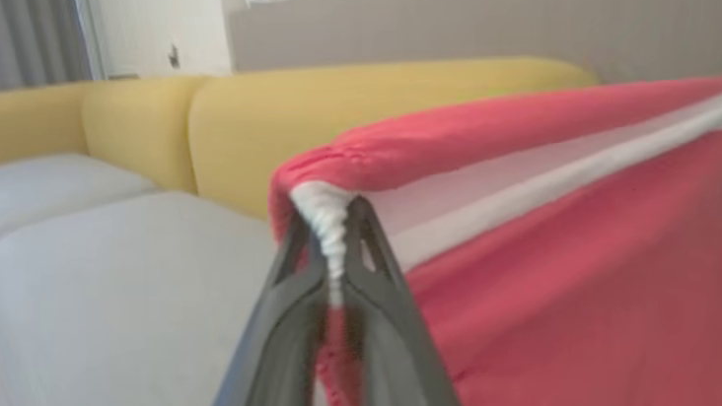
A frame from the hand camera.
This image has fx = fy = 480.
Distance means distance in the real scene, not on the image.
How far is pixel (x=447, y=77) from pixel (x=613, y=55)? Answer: approximately 30 cm
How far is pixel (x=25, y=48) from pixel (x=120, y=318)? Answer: approximately 297 cm
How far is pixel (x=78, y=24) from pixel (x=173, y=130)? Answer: approximately 218 cm
